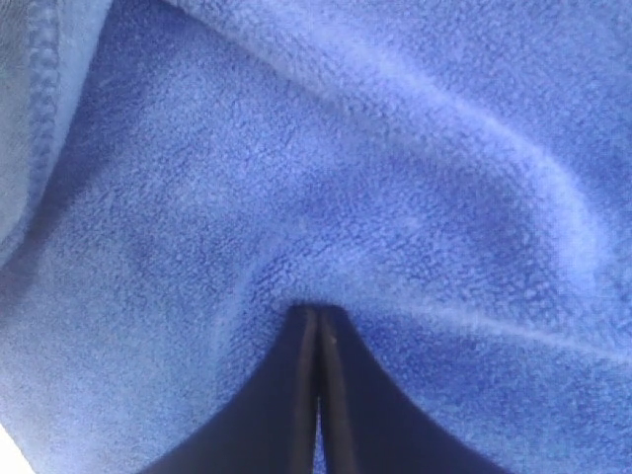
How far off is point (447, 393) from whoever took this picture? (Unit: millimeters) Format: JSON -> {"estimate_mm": 120}
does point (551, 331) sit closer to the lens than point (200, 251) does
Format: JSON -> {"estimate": true}
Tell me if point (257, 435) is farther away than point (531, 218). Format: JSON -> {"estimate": false}
